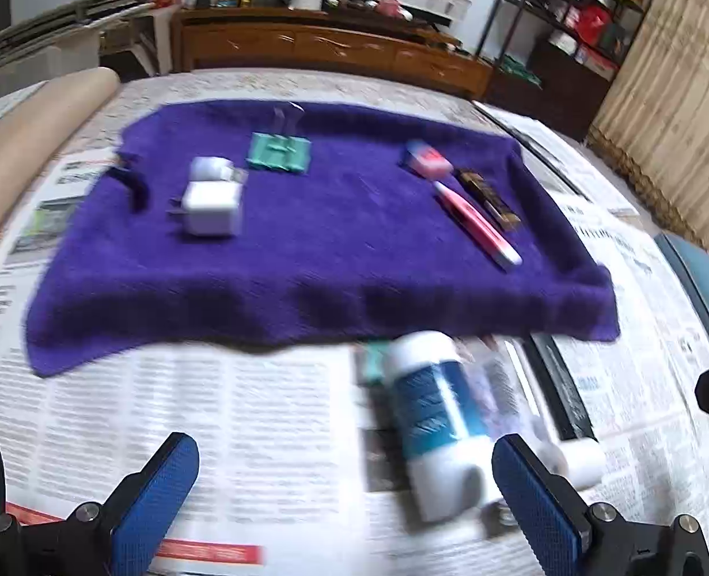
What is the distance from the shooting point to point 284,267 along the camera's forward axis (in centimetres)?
15.0

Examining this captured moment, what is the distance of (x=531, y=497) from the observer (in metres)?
0.07

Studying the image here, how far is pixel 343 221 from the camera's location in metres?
0.23

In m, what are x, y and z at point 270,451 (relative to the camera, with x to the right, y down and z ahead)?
(-0.035, 0.068, 0.133)

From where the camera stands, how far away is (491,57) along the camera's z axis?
1.99m

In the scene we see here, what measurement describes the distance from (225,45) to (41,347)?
2.03 metres

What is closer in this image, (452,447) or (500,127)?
(452,447)

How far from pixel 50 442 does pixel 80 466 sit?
0.073 ft

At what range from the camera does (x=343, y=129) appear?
298 mm

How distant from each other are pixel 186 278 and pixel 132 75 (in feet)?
7.21

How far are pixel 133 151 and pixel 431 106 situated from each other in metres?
0.40

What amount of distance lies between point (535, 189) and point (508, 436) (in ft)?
0.82

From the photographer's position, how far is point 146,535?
62mm

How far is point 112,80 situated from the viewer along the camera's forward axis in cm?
33.9

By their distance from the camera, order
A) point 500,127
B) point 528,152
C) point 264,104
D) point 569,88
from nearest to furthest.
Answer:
1. point 264,104
2. point 528,152
3. point 500,127
4. point 569,88

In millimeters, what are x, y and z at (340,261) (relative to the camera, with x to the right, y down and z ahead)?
(-8, -15, 205)

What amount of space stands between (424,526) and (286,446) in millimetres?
70

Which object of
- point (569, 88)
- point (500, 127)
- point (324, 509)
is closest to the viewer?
point (324, 509)

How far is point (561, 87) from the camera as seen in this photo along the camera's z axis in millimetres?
1929

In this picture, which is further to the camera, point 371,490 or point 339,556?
point 371,490

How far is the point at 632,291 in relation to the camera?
28.0cm

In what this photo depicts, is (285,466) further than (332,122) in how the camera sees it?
No

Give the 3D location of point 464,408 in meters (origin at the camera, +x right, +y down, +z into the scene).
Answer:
(0.043, 0.046, 0.127)
